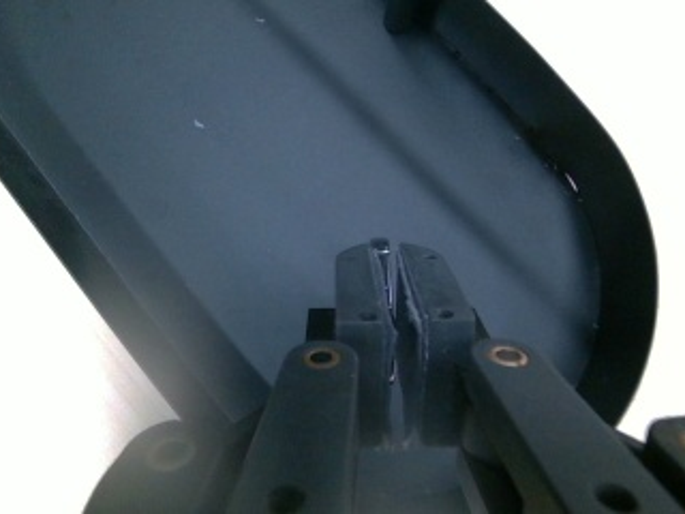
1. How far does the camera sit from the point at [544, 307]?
Depth: 16.4 centimeters.
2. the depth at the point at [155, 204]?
16.9 centimeters or so.
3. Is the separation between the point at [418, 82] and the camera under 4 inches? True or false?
False
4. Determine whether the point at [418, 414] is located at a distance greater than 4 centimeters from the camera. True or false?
True
